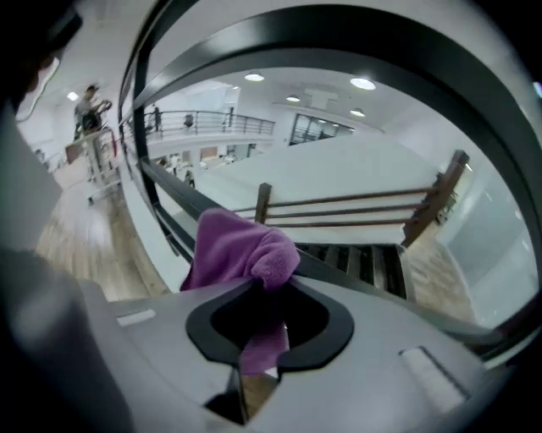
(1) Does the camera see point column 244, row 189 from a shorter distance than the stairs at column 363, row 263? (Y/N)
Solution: N
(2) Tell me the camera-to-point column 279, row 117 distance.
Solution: Close to 601 centimeters.
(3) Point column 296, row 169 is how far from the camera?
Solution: About 155 centimeters.
